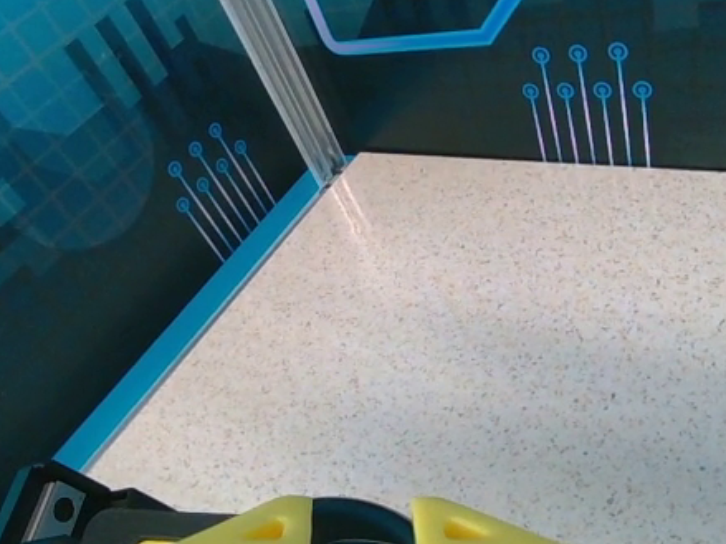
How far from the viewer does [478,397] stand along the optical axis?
1.730ft

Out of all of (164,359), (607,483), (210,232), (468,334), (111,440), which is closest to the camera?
(607,483)

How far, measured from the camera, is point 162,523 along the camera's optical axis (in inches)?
5.20

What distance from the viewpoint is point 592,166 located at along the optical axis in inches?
26.91

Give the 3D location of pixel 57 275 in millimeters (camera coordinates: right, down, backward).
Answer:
(-319, 3, -668)

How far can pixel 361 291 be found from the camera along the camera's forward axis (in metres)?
0.675

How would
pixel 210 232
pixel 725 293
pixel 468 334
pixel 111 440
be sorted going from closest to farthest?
pixel 725 293 < pixel 468 334 < pixel 111 440 < pixel 210 232

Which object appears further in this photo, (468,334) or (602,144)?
(602,144)

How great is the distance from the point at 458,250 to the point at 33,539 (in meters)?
0.555

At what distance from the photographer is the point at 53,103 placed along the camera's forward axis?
0.642 m

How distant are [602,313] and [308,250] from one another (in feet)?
1.148

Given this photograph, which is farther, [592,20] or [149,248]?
[149,248]

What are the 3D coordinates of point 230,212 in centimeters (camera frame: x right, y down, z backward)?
(-16.9, -7.6, -82.9)

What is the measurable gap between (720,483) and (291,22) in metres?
0.660

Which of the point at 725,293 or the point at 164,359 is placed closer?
the point at 725,293

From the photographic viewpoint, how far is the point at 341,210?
31.36 inches

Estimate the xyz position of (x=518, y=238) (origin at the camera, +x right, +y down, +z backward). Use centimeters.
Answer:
(15.4, -3.3, -64.5)

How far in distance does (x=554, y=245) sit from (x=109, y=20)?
1.661ft

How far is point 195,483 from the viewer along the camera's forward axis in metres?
0.572

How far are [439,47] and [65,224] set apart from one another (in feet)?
1.423

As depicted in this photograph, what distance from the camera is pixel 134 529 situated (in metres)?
0.133

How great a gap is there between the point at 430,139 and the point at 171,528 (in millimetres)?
711

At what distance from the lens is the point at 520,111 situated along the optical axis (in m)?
0.694
